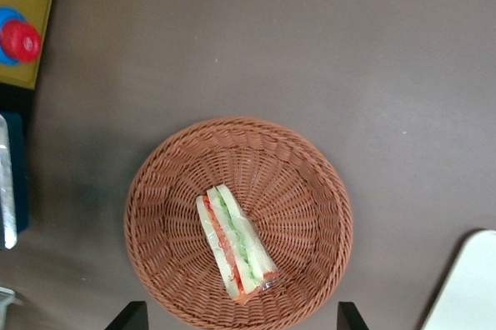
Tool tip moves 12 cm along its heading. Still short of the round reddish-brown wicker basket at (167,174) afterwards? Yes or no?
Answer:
yes
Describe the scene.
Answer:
A round reddish-brown wicker basket sits on a plain grey surface with a wrapped sandwich inside it. At the left edge are a red knob-like button on a yellow base and part of a dark blue object with a silvery strip. A white object with a rounded corner is partly visible at the lower right, and dark gripper tips show at the bottom edge.
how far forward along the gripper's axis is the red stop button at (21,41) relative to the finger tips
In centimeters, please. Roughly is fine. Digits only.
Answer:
23
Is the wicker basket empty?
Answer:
No, the basket has a sandwich in it.
